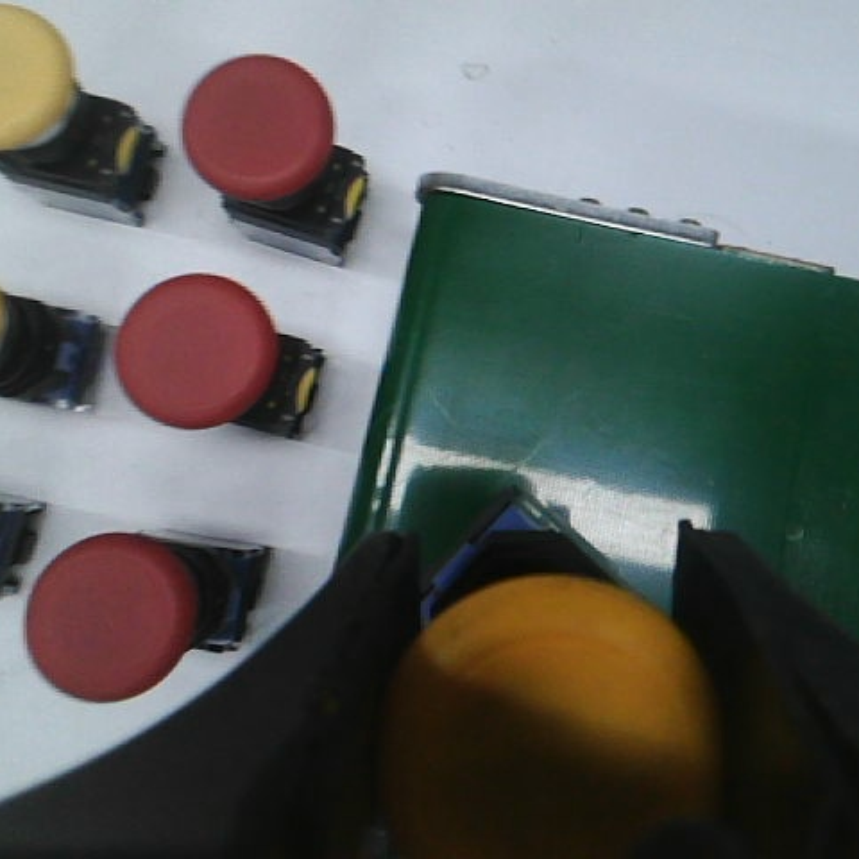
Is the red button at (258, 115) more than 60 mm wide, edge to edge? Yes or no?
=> no
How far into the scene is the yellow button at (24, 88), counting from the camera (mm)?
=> From the lens, the yellow button at (24, 88) is about 218 mm away.
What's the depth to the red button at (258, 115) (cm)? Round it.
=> Looking through the camera, the red button at (258, 115) is about 22 cm away.
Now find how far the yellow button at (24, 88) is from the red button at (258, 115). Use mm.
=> Measured in 3D, the distance from the red button at (258, 115) to the yellow button at (24, 88) is 57 mm.
